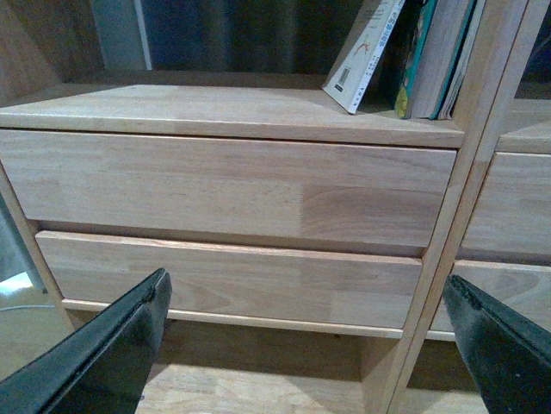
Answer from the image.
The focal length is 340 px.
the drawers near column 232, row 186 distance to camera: 42.0 centimeters
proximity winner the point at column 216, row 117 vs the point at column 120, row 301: The point at column 120, row 301
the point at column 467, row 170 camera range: 37.9 centimeters
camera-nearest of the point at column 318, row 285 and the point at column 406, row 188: The point at column 406, row 188
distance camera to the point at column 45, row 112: 41.2 centimeters
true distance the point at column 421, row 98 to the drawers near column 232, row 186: 23.9 centimeters
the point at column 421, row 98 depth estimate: 38.2 centimeters
